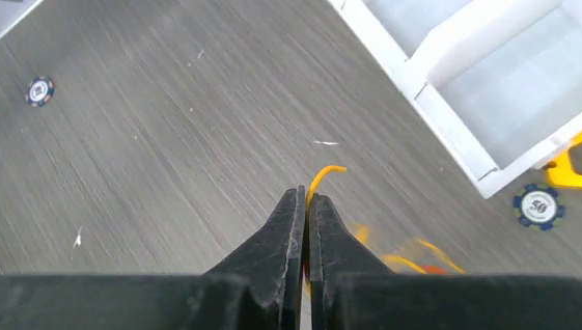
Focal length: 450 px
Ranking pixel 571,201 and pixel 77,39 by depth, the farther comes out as pixel 77,39.
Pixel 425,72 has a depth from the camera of 37.3 centimeters.
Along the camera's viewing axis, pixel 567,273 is 35.5 centimeters out.
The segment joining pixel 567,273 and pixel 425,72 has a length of 20.2 centimeters.
